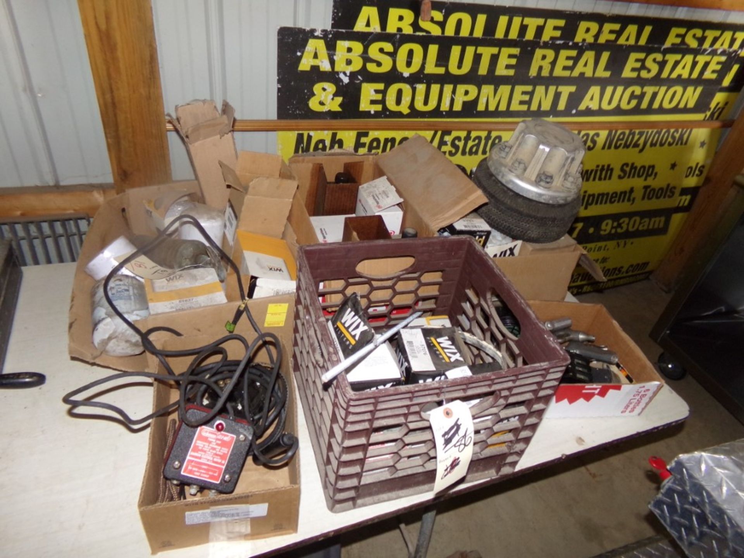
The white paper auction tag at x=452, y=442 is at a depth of 73.9 cm.
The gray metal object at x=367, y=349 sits 75.4 cm from the camera.
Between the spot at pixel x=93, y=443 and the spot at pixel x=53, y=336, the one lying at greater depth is the spot at pixel x=53, y=336.
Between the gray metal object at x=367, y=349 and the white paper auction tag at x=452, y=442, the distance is 15.3 cm.
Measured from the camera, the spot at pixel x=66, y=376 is 98.7 cm away.
